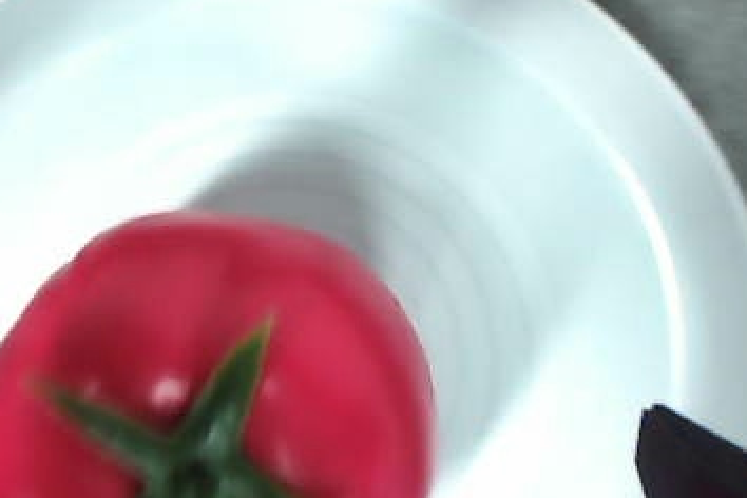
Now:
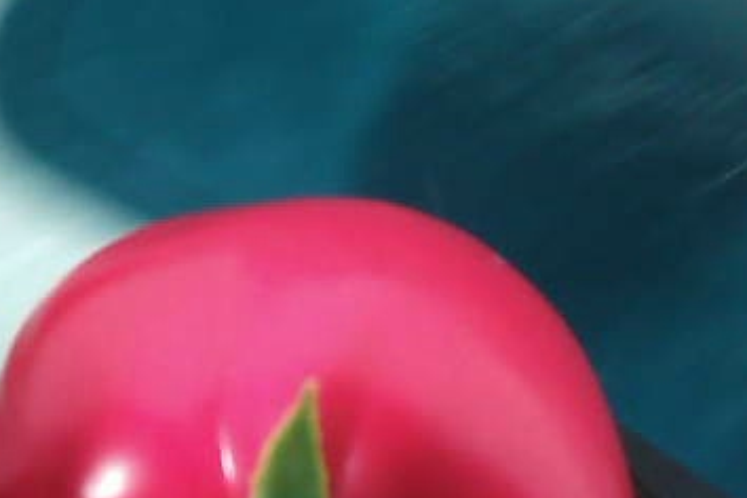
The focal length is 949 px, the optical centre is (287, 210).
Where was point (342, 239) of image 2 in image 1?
moved
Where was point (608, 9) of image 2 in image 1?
out of view
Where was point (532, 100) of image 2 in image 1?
out of view
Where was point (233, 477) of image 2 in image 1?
moved
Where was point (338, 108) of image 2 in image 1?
out of view
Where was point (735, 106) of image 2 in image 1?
out of view
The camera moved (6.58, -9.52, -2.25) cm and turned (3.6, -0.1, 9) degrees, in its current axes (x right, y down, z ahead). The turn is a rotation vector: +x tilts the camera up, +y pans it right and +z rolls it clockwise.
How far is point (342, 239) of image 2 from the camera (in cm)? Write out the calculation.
Same point in image 1: it moved, so can't triangulate
Depth by eye: about 9.0 cm
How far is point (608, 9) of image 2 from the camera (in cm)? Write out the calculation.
Same point in image 1: out of view, so can't triangulate
Depth by eye: about 20.4 cm
